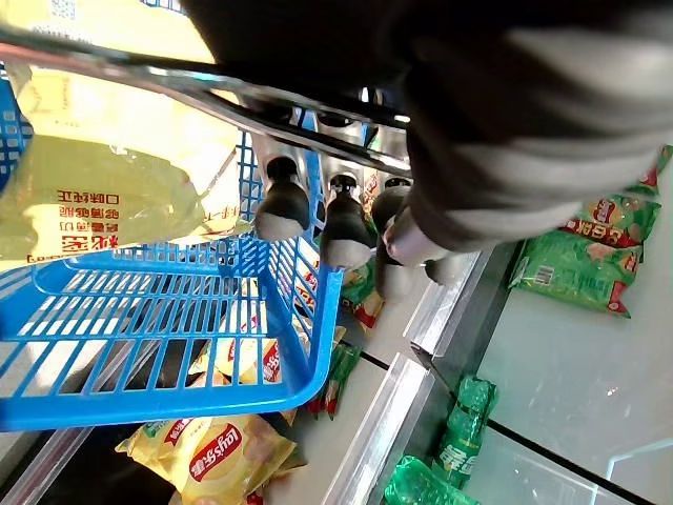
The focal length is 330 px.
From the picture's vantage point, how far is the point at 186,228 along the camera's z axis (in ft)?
0.776

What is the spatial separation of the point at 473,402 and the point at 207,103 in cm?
57.9

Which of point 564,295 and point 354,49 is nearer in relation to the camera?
point 354,49

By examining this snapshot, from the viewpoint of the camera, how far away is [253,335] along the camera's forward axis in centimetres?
30.1

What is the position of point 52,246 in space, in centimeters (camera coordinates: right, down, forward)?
(-17.2, -1.5, 19.5)

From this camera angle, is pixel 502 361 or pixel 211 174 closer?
pixel 211 174

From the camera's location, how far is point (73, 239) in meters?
0.199

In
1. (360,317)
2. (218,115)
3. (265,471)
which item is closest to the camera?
(218,115)

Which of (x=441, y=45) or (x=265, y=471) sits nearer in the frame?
(x=441, y=45)

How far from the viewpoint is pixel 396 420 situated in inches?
15.75

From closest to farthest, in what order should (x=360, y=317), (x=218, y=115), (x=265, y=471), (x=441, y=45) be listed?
(x=441, y=45), (x=218, y=115), (x=265, y=471), (x=360, y=317)

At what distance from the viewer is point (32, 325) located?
9.67 inches

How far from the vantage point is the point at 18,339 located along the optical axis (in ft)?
0.739

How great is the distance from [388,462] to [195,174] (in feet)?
1.183

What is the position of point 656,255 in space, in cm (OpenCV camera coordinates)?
(56.9, -3.0, 59.8)

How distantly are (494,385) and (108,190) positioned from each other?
58.9cm

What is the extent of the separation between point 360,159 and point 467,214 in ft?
0.168

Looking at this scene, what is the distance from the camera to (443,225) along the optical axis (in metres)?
0.073

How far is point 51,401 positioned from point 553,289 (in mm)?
701

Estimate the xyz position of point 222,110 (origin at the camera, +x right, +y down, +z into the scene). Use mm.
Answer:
(-33, -43, 89)

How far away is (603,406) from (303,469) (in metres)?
0.532

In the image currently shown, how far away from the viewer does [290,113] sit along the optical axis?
0.094 m

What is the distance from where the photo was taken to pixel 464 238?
7.2 centimetres
